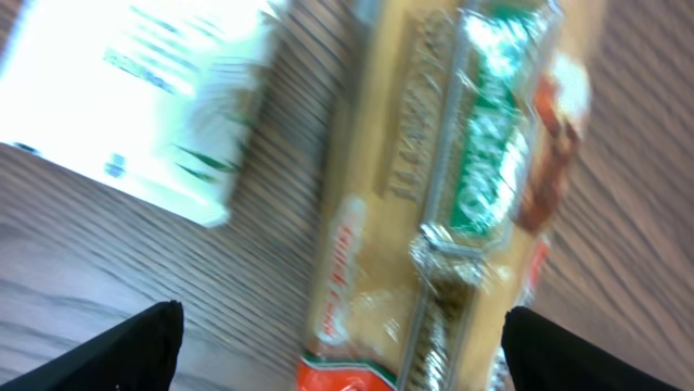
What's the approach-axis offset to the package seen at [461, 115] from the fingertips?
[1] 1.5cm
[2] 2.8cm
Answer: 2
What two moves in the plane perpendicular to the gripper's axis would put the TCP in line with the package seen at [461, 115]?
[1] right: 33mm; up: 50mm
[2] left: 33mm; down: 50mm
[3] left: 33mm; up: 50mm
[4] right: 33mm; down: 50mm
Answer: 1
